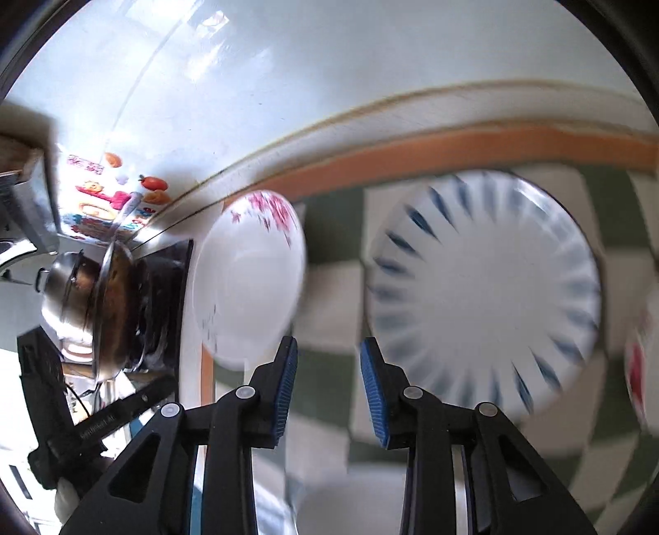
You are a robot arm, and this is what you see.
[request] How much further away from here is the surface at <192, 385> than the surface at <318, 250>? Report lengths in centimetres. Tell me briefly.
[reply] Roughly 10 centimeters farther from the camera.
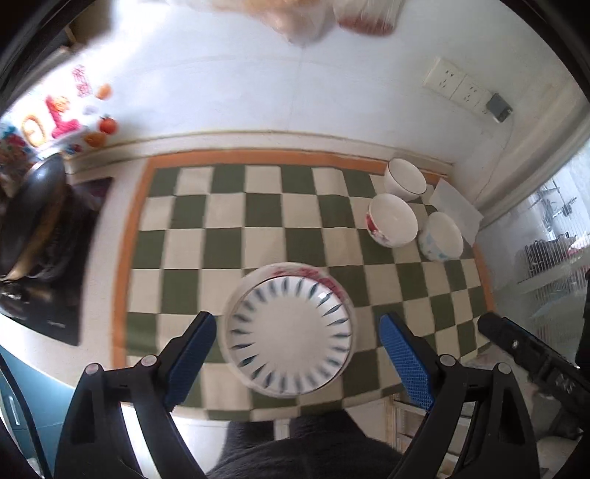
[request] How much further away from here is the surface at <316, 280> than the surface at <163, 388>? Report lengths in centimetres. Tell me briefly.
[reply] Roughly 28 centimeters farther from the camera.
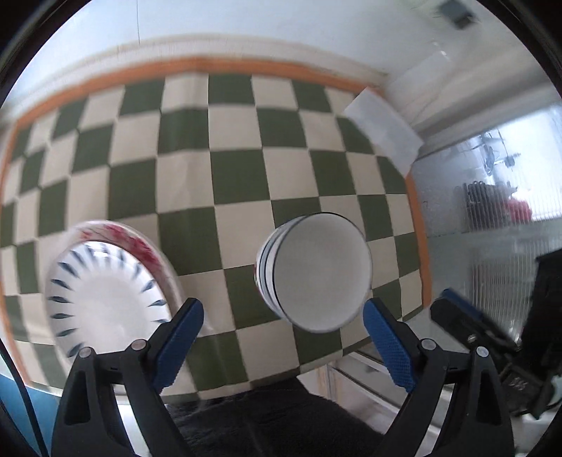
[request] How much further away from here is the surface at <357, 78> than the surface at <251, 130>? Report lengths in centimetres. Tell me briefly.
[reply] Roughly 9 centimeters farther from the camera.
